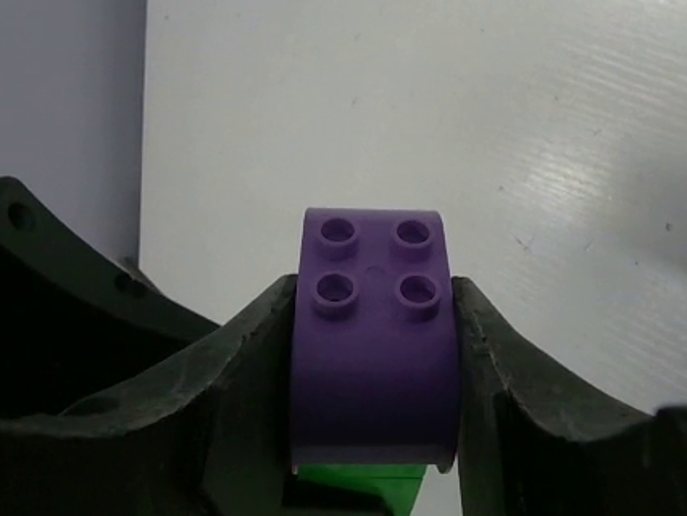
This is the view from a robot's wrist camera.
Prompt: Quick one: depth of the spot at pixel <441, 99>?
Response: That's 0.335 meters.

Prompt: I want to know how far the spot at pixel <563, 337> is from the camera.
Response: Its depth is about 0.309 meters.

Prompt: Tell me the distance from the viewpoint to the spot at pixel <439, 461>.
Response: Depth: 0.125 meters.

